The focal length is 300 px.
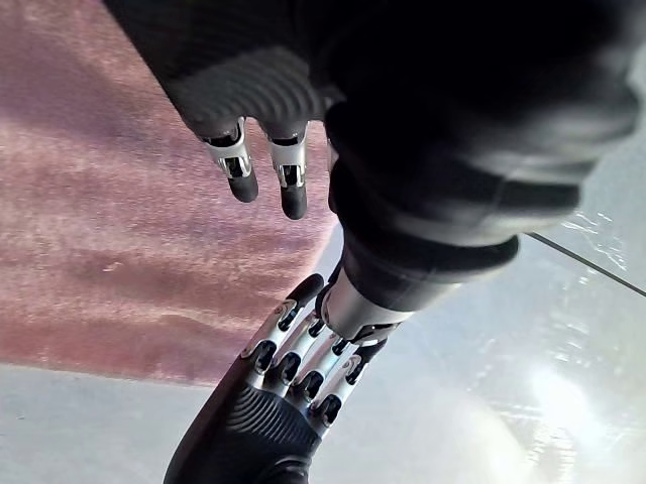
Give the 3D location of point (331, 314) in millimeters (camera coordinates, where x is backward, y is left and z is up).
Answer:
(-132, 0, -27)

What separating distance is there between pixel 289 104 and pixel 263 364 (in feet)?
0.46

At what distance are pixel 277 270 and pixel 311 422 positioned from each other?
0.10m

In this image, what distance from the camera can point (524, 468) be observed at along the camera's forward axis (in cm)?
57.4

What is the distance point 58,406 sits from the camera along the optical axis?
0.30 metres

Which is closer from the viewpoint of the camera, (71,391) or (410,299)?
(410,299)

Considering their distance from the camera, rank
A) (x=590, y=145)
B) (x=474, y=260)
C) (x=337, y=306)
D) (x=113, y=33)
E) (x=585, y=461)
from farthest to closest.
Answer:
(x=585, y=461) → (x=113, y=33) → (x=337, y=306) → (x=474, y=260) → (x=590, y=145)

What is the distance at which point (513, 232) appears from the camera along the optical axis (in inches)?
2.57

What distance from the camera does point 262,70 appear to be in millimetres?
71

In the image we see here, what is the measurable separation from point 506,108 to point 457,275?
0.130 ft

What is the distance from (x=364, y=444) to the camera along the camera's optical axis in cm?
46.5

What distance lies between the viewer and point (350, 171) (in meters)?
0.07

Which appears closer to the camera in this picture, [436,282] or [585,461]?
[436,282]

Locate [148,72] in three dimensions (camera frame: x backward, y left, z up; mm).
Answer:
(-161, 96, 96)

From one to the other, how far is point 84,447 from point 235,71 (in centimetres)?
45.0

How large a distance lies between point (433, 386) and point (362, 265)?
41.8 cm

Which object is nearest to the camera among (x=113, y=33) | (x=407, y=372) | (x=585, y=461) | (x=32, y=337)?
(x=113, y=33)

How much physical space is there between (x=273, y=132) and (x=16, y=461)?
475 mm

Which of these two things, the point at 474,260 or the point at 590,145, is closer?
the point at 590,145

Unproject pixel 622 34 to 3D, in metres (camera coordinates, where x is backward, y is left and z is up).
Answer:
(-0.038, -0.038, 0.029)

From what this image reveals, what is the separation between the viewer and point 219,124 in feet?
0.33

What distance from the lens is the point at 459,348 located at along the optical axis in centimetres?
40.3

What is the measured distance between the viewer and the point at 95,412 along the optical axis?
320 mm
